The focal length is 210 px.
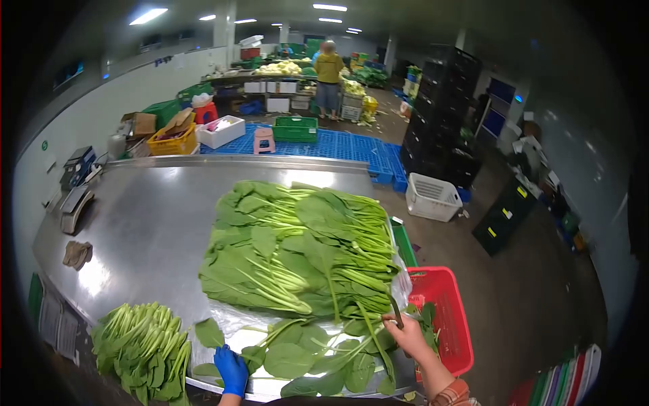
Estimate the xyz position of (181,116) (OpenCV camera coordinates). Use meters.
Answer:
(-1.630, -1.000, 1.729)

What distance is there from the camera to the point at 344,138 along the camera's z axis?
289.3 cm

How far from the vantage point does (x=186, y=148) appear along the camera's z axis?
1931mm

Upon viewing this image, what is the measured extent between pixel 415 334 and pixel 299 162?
3.243ft

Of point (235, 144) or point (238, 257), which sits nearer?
point (238, 257)

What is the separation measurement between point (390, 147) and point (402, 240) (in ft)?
5.662

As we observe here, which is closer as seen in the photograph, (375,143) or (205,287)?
(205,287)

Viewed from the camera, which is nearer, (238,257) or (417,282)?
(238,257)

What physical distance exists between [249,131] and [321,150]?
110.6 centimetres

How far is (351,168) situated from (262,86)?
129.73 inches

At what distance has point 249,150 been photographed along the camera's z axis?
2366 millimetres

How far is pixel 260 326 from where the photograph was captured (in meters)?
0.512

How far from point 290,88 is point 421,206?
10.553 ft

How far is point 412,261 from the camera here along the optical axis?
1.368m

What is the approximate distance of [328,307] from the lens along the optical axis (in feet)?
1.640

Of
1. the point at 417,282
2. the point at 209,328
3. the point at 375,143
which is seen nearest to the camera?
the point at 209,328

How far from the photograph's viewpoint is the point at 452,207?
192.6cm

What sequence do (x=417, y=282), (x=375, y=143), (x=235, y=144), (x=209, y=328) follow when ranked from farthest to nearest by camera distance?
(x=375, y=143)
(x=235, y=144)
(x=417, y=282)
(x=209, y=328)

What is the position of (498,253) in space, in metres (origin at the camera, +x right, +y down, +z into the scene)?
(1.950, 0.537, 1.727)

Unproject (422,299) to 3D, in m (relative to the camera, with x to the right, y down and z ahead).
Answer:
(0.594, 0.587, 1.117)

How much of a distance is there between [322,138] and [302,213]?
2.433m

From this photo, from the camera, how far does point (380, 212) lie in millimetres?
686

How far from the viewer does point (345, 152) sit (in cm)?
257.4
